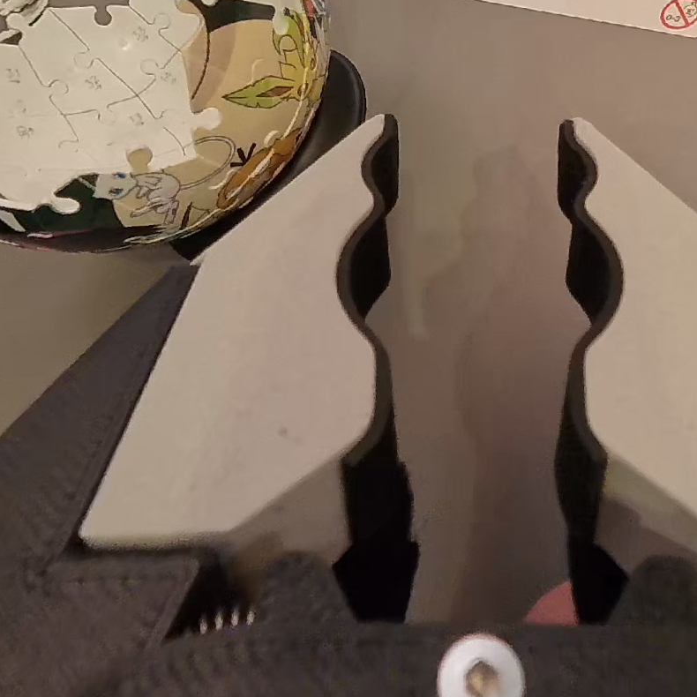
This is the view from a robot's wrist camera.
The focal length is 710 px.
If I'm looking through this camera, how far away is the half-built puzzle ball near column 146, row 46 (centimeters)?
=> About 26.6 cm.
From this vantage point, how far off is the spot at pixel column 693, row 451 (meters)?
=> About 0.069 m.
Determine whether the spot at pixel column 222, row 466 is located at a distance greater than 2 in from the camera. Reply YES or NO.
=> YES.
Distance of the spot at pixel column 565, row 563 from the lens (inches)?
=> About 6.1 in.
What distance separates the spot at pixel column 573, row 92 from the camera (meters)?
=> About 0.188 m.
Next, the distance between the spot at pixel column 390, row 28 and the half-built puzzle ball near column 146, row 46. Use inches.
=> About 3.6 in.
